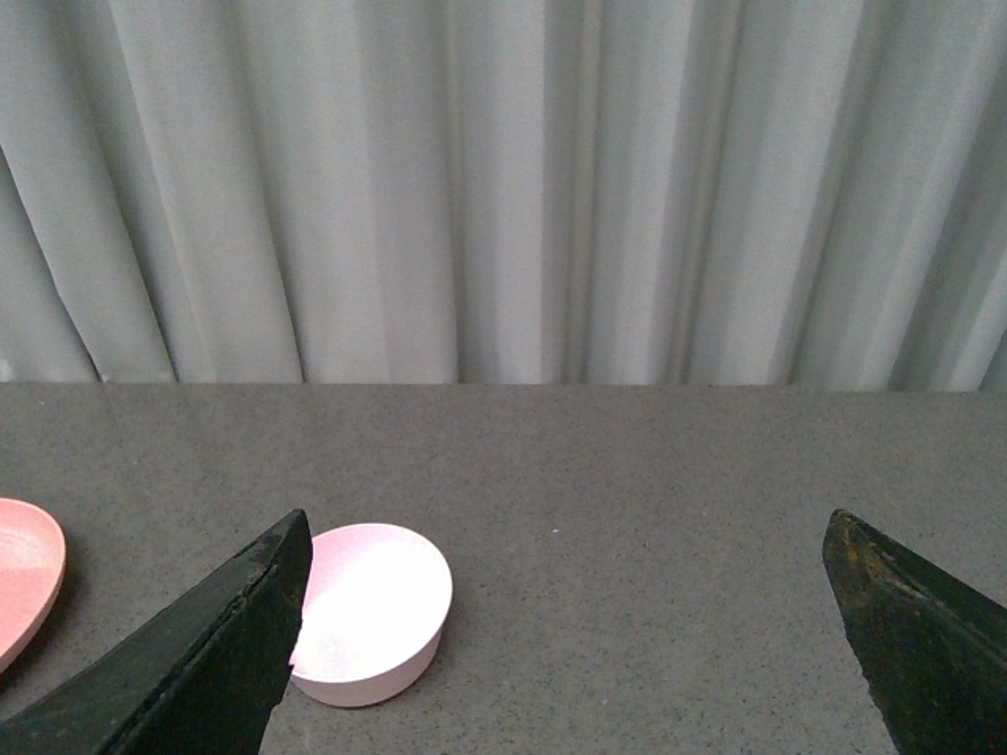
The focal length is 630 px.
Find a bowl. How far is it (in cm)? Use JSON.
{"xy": [370, 611], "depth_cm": 43.6}
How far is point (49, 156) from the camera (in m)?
0.556
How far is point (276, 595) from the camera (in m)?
0.086
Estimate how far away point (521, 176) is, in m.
0.588
